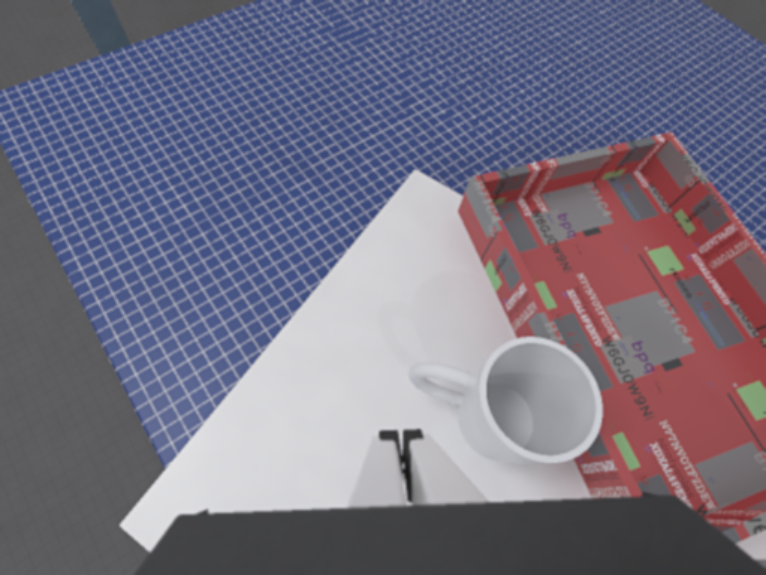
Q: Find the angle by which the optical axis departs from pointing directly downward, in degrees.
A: 26 deg
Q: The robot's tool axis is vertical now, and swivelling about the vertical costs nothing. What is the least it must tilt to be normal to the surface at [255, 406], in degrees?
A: 0 deg
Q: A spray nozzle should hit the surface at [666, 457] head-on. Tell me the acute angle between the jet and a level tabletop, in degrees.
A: 90 deg
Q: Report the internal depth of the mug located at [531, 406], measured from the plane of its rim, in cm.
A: 8.5 cm
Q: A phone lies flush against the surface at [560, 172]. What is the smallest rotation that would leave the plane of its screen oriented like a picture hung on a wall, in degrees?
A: 1 deg
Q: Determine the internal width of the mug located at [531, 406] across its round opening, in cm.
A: 6.8 cm
